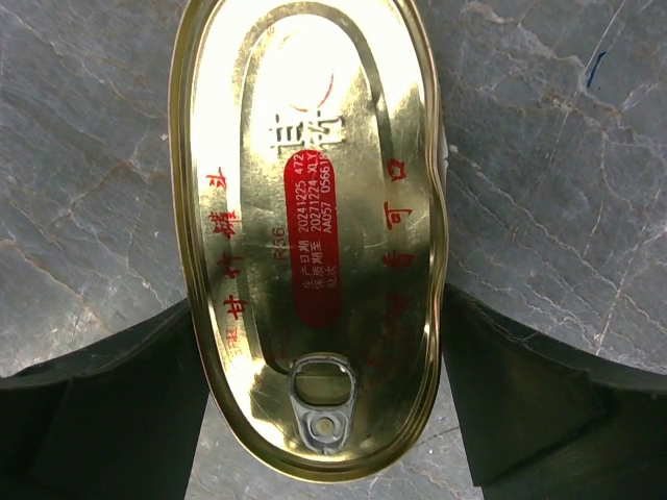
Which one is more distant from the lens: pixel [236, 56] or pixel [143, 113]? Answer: Pixel [143, 113]
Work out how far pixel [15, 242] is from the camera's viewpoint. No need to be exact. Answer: About 16 cm
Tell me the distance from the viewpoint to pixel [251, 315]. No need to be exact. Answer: About 12 cm
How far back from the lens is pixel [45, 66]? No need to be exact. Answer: About 15 cm
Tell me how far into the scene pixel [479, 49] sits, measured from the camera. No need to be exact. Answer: About 13 cm
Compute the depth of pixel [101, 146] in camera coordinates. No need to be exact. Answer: About 15 cm
